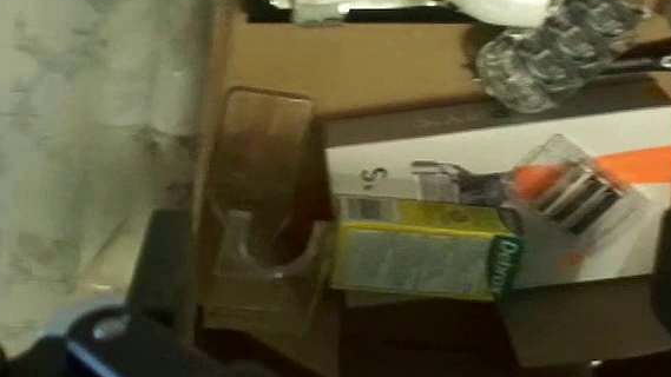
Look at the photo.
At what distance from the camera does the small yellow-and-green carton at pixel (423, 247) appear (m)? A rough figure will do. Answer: 0.49
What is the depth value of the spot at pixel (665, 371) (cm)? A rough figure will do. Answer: 54
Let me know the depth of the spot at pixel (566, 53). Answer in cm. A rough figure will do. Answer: 47
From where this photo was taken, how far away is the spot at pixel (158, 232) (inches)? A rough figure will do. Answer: 6
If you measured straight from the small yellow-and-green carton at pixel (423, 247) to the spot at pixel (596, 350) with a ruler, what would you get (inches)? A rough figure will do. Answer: 4
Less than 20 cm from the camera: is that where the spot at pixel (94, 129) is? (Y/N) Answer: N
